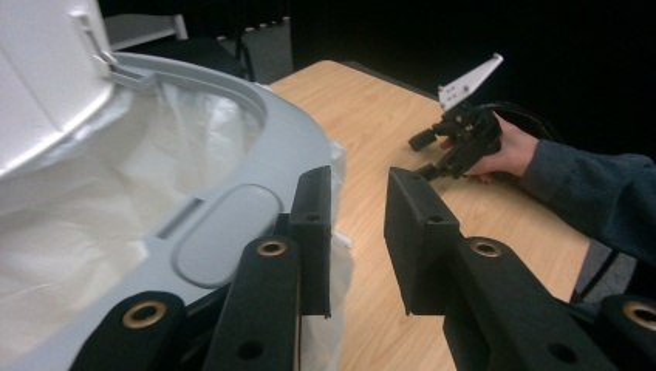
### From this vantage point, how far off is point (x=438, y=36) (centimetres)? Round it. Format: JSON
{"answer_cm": 101}

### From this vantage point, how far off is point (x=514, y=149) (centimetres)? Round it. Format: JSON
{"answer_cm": 44}

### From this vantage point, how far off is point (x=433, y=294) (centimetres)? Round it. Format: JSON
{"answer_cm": 8}

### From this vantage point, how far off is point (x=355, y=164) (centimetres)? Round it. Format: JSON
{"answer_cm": 52}

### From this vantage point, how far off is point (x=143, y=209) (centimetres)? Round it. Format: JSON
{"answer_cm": 25}

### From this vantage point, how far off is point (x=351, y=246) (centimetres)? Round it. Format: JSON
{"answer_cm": 41}

